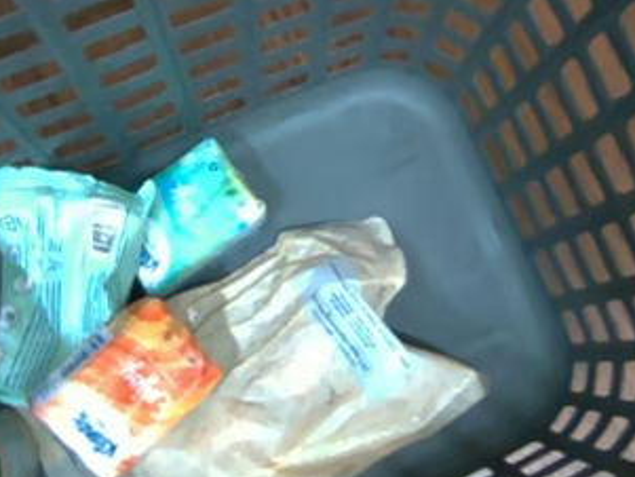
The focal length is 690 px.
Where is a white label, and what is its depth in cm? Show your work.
Position in the image: (378, 357)
Endpoints: (315, 281), (396, 383)
Size in pixels = sqrt((396 - 315)**2 + (383 - 281)**2) = 130 px
True size ~ 6.3 cm
Distance = focal length * true size / size in pixels = 690 * 6.3 / 130 = 33.4 cm
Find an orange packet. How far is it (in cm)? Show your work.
Position in the image: (138, 376)
Endpoints: (66, 445), (189, 329)
Size in pixels = sqrt((189 - 66)**2 + (445 - 329)**2) = 169 px
True size ~ 7.5 cm
Distance = focal length * true size / size in pixels = 690 * 7.5 / 169 = 30.6 cm
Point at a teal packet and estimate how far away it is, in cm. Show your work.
Position in the image: (209, 212)
Endpoints: (142, 250), (239, 176)
Size in pixels = sqrt((239 - 142)**2 + (250 - 176)**2) = 122 px
True size ~ 6.2 cm
Distance = focal length * true size / size in pixels = 690 * 6.2 / 122 = 35.1 cm
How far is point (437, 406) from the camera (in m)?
0.338
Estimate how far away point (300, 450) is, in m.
0.332
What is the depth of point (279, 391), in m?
0.338
